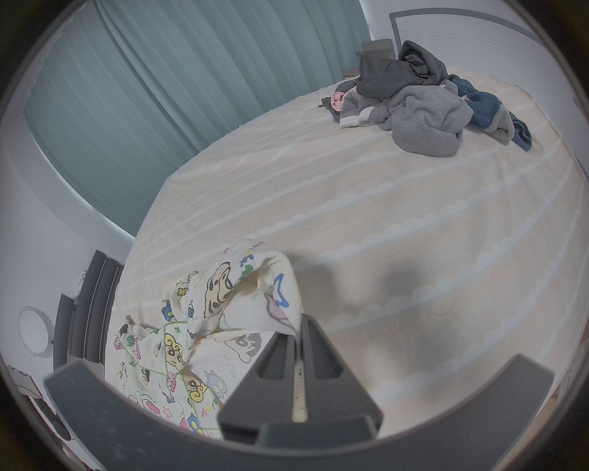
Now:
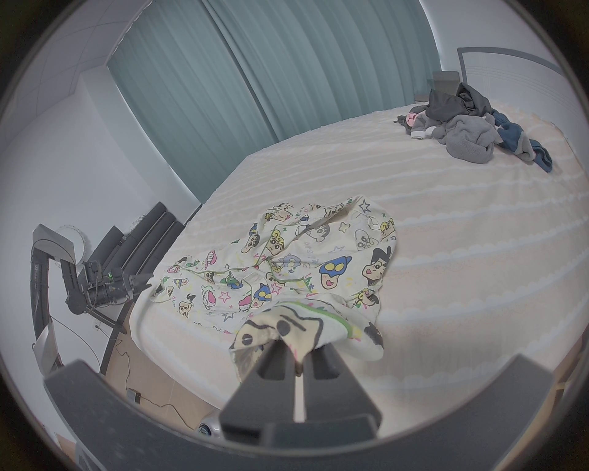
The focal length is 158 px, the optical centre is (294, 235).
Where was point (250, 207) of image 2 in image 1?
[156, 275]
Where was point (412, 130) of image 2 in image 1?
[341, 116]
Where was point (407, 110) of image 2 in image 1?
[333, 90]
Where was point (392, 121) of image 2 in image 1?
[317, 106]
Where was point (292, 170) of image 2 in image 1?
[196, 206]
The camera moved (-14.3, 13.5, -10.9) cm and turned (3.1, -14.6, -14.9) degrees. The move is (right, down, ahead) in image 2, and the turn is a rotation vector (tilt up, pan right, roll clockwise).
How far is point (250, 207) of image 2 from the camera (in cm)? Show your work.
Same point in image 1: (156, 275)
Lens distortion: too large to triangulate
Depth: about 51.8 cm
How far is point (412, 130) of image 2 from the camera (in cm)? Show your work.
Same point in image 1: (341, 116)
Lens distortion: too large to triangulate
Depth: about 42.3 cm
